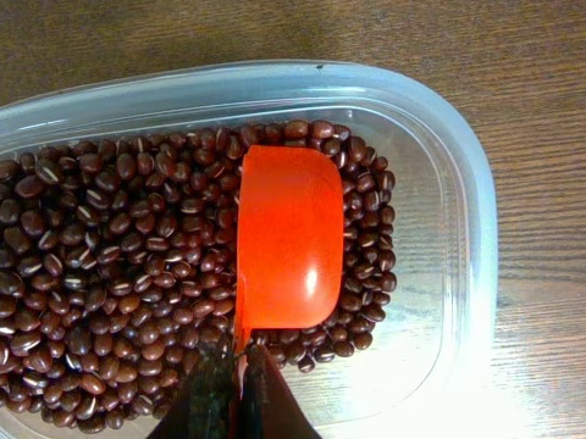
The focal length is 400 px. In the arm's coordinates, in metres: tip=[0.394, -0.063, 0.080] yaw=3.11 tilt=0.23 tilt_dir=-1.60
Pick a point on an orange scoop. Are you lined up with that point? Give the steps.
Orange scoop: pixel (289, 220)
Going straight down, the gripper lands at: (241, 324)
Gap right in the picture ≈ 0.013 m
Gap up in the picture ≈ 0.030 m
Picture right, in the arm's axes = (cos(yaw), sin(yaw)) = (cos(3.11), sin(3.11)) = (-1.000, 0.032)
Picture up, in the arm's axes = (-sin(yaw), cos(yaw)) = (-0.032, -1.000)
Move = gap right * picture right + gap up * picture up = 0.013 * (-1.000, 0.032) + 0.030 * (-0.032, -1.000) = (-0.014, -0.030) m
Goal = tip + move = (0.394, -0.063) + (-0.014, -0.030) = (0.380, -0.093) m
Distance to move = sqrt((-0.014)^2 + (-0.030)^2) = 0.033 m
Lined up (within 0.02 m)? 0.033 >= 0.02, so no
